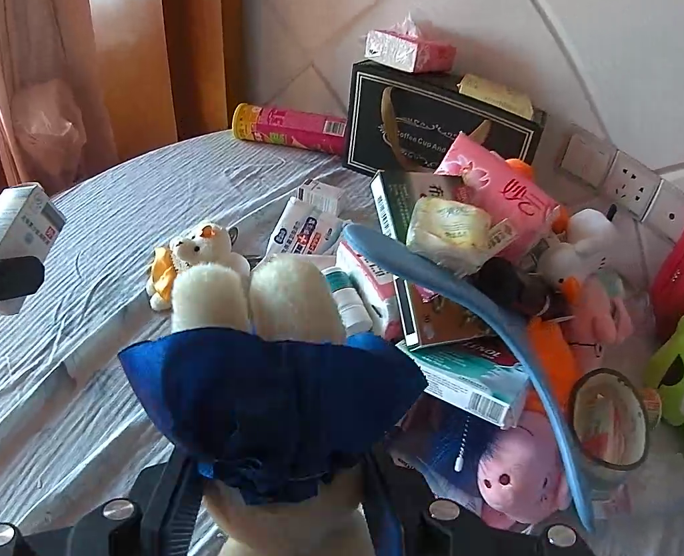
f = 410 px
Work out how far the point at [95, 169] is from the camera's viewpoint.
Approx. 1216 mm

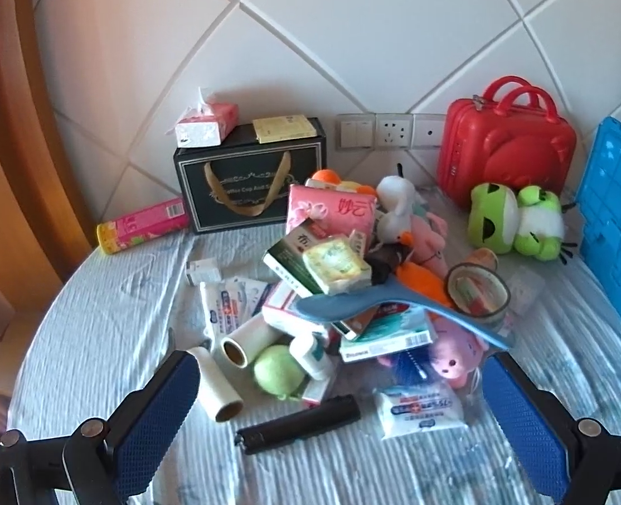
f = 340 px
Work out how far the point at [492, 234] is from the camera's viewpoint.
Approx. 569 mm

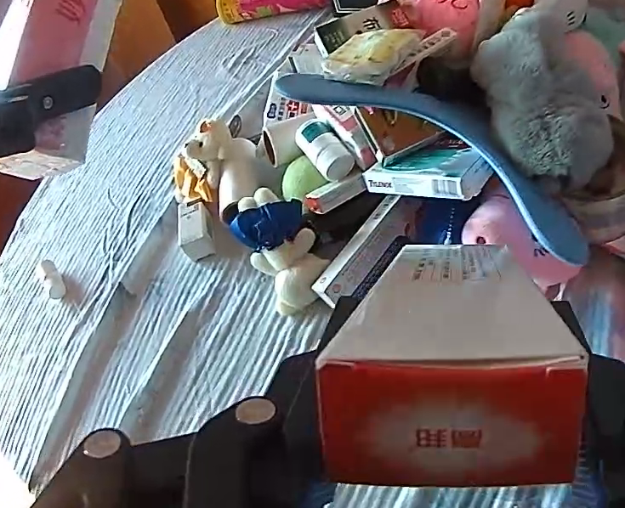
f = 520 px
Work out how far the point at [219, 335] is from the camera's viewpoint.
Approx. 507 mm

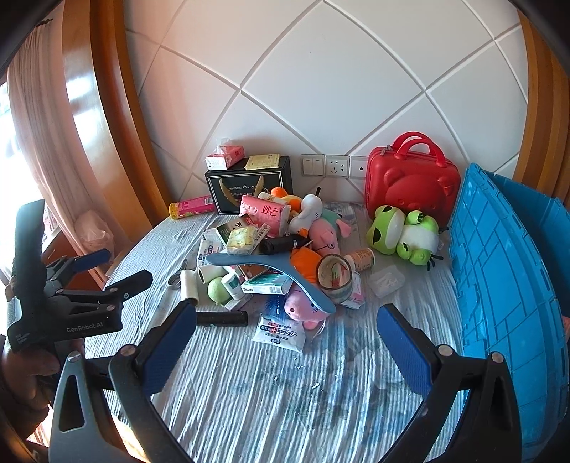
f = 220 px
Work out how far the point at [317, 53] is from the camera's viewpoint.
Approx. 471 mm

